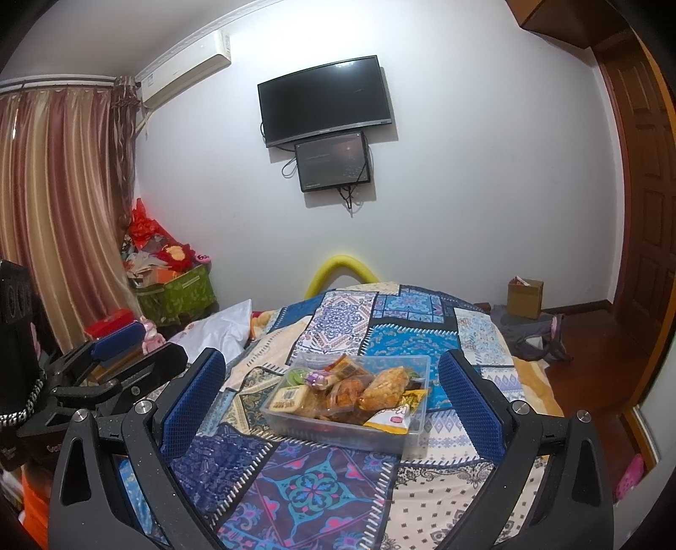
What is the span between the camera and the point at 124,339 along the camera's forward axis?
17.0 centimetres

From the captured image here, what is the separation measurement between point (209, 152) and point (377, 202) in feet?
3.88

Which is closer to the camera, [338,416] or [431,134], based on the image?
[338,416]

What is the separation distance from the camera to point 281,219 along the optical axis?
5.149 ft

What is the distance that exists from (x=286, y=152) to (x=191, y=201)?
2.671 feet

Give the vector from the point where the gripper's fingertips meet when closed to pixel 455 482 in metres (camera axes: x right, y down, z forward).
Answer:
(0.158, 0.220, 0.100)

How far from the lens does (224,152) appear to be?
4.873 feet

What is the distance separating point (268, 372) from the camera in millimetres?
570

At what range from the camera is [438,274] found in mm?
1465

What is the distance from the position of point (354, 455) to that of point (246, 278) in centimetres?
160.5

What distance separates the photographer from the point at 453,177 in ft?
4.08

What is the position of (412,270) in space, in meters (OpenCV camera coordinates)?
(0.488, -0.063, 1.495)

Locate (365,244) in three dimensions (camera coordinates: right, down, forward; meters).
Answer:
(0.206, -0.210, 1.508)

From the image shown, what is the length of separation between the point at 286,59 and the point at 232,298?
1731mm

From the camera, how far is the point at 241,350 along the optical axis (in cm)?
96.6

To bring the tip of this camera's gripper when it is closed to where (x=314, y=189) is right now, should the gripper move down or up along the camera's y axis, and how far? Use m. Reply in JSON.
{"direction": "up", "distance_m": 0.541}

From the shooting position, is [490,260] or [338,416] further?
[490,260]

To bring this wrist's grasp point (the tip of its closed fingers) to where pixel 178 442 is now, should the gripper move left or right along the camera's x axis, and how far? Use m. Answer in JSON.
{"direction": "left", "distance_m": 0.049}

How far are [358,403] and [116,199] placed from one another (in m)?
2.21

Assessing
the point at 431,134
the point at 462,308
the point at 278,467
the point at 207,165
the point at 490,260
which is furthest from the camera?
the point at 207,165

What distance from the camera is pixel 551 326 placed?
3.179ft

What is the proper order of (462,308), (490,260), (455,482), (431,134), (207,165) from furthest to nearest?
(207,165)
(490,260)
(431,134)
(462,308)
(455,482)

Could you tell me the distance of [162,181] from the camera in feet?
5.43

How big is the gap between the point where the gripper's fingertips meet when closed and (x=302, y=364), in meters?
0.43

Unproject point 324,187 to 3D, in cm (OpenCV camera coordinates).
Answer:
(-3.3, -50.8, 136.6)

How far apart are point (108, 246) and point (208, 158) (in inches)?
37.22
